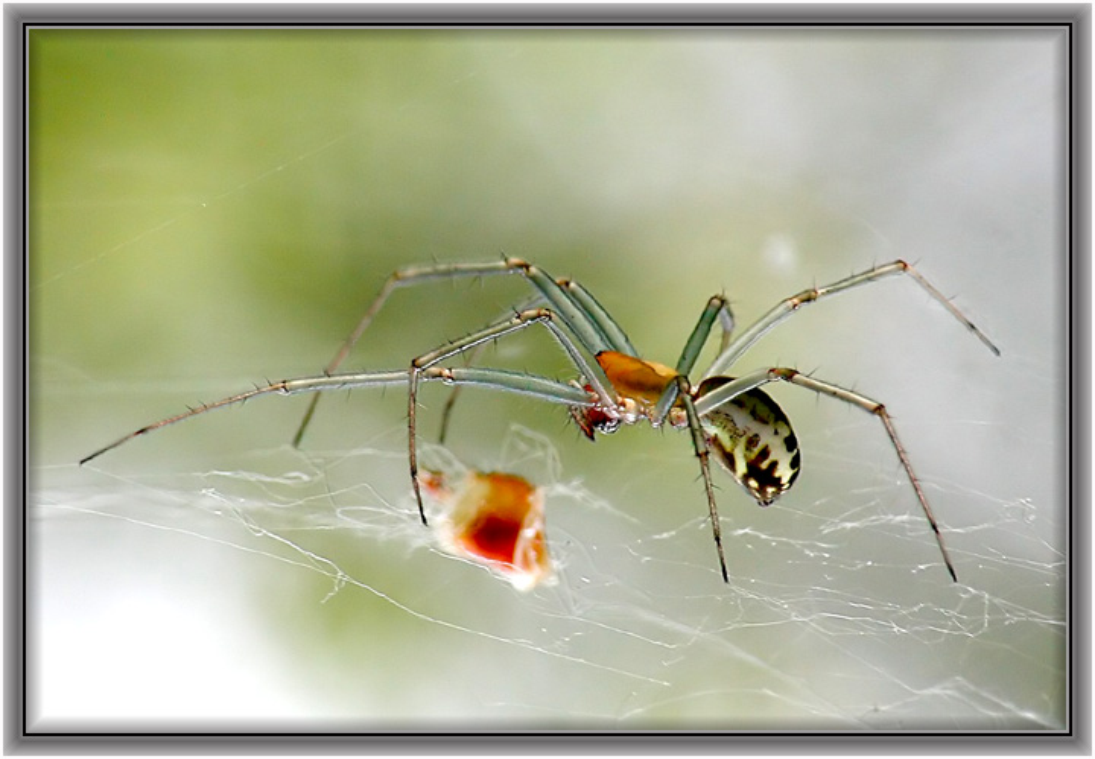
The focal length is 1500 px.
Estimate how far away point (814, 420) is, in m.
0.047
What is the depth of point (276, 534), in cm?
3.9
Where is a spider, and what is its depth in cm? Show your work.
Location: (621, 381)
Opposite edges: (88, 457), (993, 350)
Size in the image = sqrt((993 - 88)^2 + (457 - 350)^2) = 911 px
Physical size ≈ 2.5 cm
Depth = focal length * physical size / size in the image = 1500 * 2.5 / 911 = 4.1 cm
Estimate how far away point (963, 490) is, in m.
0.044
